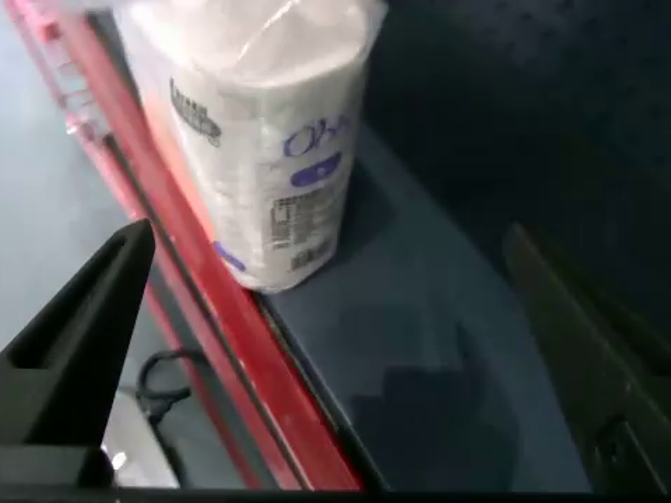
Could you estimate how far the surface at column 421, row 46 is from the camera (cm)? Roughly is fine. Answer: About 39cm from the camera.
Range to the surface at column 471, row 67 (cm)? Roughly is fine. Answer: Estimated at 38cm.
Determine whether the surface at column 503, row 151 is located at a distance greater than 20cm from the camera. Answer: yep
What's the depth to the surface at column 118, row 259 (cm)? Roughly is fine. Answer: The camera is 10cm from the surface at column 118, row 259.
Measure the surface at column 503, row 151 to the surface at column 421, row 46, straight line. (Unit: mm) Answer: Somewhere around 122mm.
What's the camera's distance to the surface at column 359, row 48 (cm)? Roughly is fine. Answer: Estimated at 15cm.
